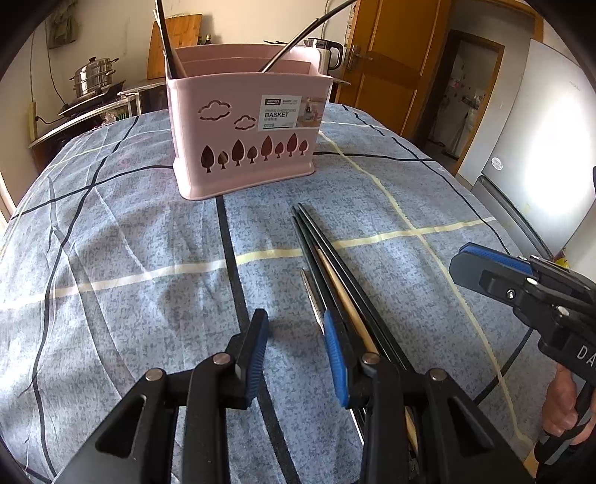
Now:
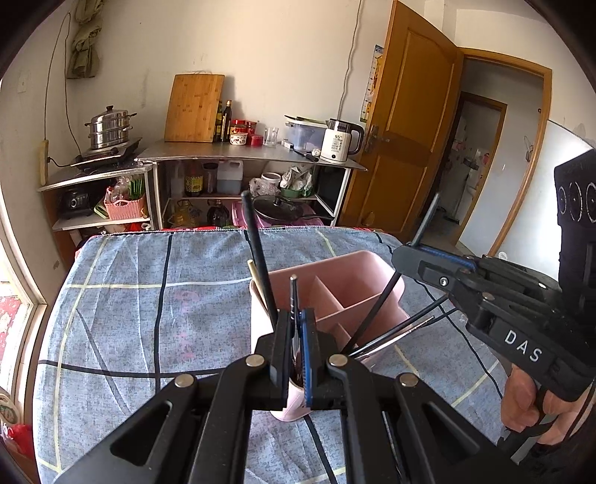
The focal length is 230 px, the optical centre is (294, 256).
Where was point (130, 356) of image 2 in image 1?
[76, 181]
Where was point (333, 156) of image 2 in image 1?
hidden
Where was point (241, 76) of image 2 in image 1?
[218, 14]
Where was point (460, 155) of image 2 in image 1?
[458, 93]
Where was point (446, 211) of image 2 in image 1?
[444, 146]
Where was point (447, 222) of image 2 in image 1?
[447, 157]
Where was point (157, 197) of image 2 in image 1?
hidden
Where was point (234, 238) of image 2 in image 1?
hidden
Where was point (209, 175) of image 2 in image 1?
hidden
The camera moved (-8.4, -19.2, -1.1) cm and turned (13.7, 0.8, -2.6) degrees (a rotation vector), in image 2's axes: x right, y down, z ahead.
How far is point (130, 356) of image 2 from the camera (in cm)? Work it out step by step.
In image 1: (76, 181)
Lens distortion: too large to triangulate
Depth ≈ 21.3 cm
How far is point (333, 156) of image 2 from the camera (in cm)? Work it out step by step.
In image 1: hidden, so can't triangulate
Depth ≈ 111.7 cm
